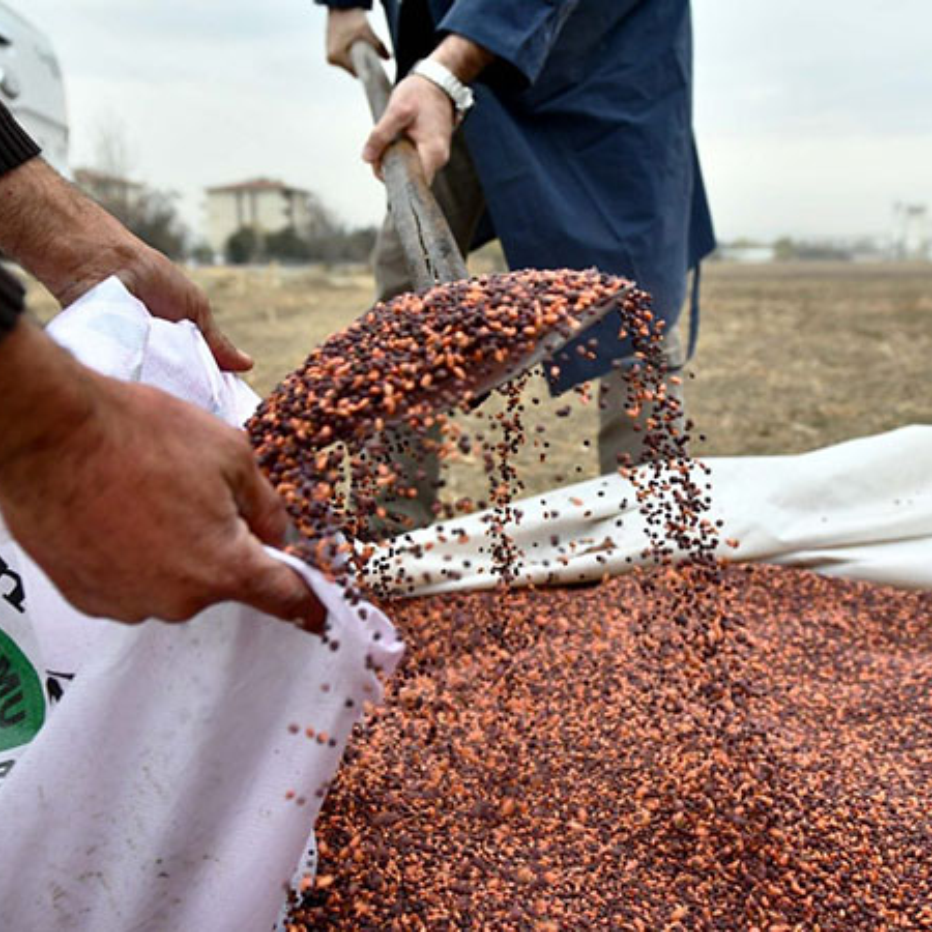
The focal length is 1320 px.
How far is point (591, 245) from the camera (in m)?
1.992
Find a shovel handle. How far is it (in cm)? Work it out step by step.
Pixel: (409, 189)
Endpoints: (359, 42), (442, 282)
Size in pixels = sqrt((442 - 359)**2 + (282 - 42)**2) = 254 px
Actual size ~ 30.0 cm
Depth = focal length * actual size / size in pixels = 1320 * 30.0 / 254 = 155.9 cm
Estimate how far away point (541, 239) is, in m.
1.980
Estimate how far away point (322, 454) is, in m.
1.072
